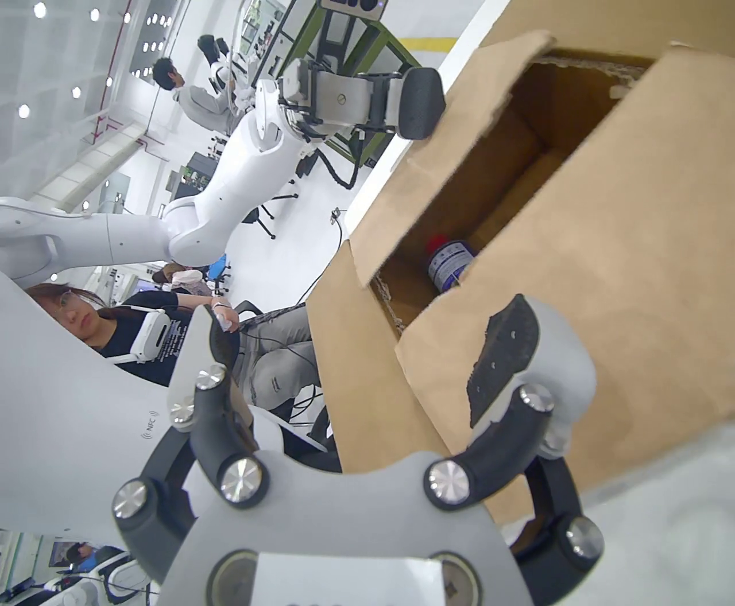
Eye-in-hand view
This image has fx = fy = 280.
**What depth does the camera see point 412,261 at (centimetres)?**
38.8 cm

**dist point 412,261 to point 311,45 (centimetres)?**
163.4 cm

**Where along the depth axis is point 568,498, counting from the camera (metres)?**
0.065 m

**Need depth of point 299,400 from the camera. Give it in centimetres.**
98.1 cm

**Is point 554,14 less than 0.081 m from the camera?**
no

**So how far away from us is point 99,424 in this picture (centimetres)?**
29.8 cm

